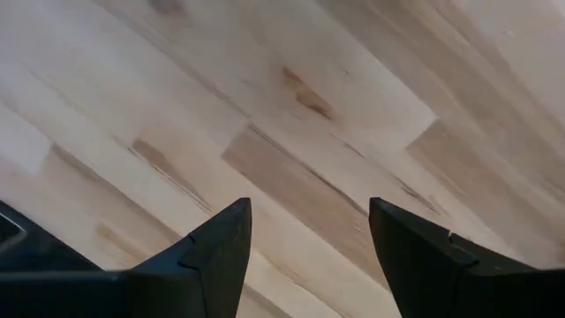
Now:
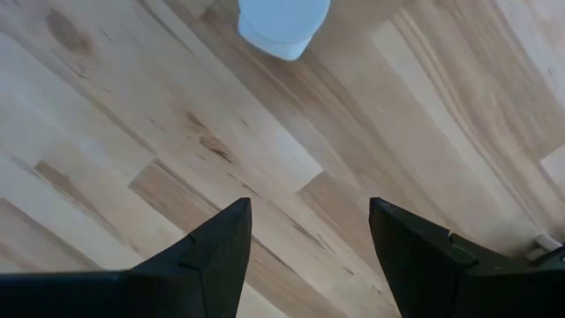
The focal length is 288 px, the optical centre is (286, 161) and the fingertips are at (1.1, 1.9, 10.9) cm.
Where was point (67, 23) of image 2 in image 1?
out of view
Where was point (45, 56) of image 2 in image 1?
[136, 25]
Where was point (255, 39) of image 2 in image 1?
out of view
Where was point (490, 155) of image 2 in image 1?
out of view
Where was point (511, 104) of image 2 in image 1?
out of view
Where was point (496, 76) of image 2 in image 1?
out of view
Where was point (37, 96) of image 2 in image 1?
[132, 69]
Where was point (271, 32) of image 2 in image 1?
out of view
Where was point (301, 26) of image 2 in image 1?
out of view
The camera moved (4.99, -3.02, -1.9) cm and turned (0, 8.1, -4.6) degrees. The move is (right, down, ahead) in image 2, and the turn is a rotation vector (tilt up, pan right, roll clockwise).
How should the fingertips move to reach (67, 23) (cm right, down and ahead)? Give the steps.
In image 1: out of view, so can't triangulate
Estimated depth ≈ 19.9 cm
Right of the camera ≈ -15.4 cm
Down from the camera ≈ -9.7 cm
From the fingertips = (right, down, depth) − fingertips = (-15.4, -9.7, 19.9) − (1.1, 1.9, 10.9) = (-16.5, -11.6, 9.0) cm
If I closed now, would that point be between the fingertips? no
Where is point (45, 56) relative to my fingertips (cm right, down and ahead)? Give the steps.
In image 1: (136, 25)
Lens distortion: small
Corrected for the turn = (136, 25) rotated by (0, -8.1, 4.6) degrees = (93, -1)
Disparity in y = -1 − 56 = -57 px
Pixels from centre = -1 − 161 = -162 px
Depth = (focal length × move down − pixels from centre × move ahead) ÷ disparity = (288 × (-3.02) − (-162) × (-1.9)) ÷ (-57) = (-869.76 − 307.8) ÷ (-57) = -1177.56 ÷ (-57) = 20.7 cm
Right of the camera ≈ -17.6 cm
Down from the camera ≈ -7.7 cm
From the fingertips = (right, down, depth) − fingertips = (-17.6, -7.7, 20.7) − (1.1, 1.9, 10.9) = (-18.7, -9.6, 9.8) cm
If I closed now, would that point be between the fingertips? no
